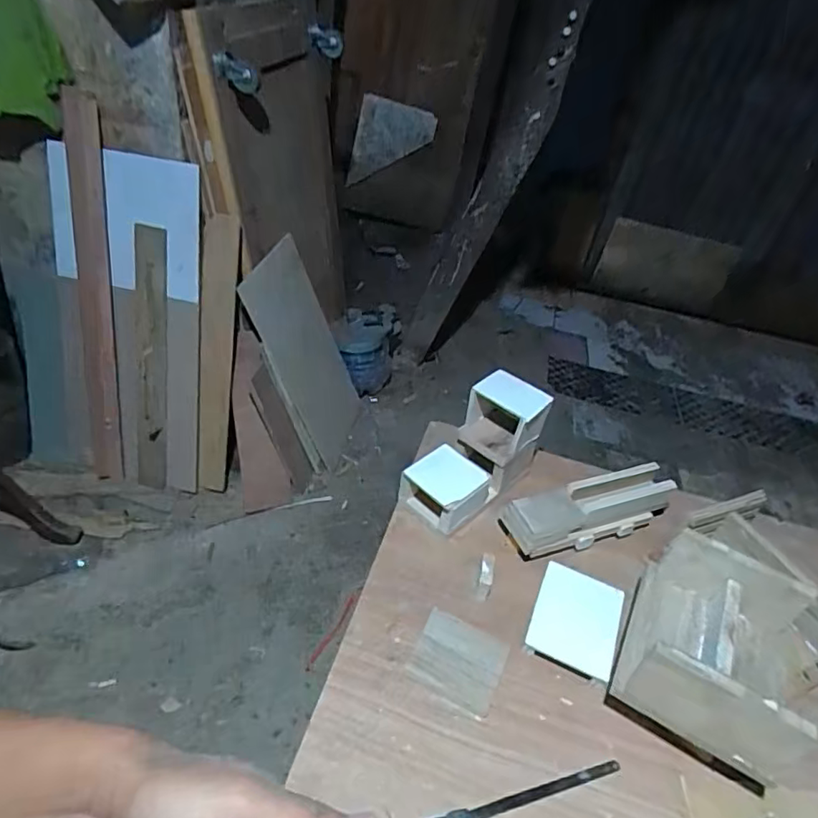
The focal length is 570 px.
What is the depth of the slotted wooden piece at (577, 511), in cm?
93.6
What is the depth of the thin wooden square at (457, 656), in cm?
75.1
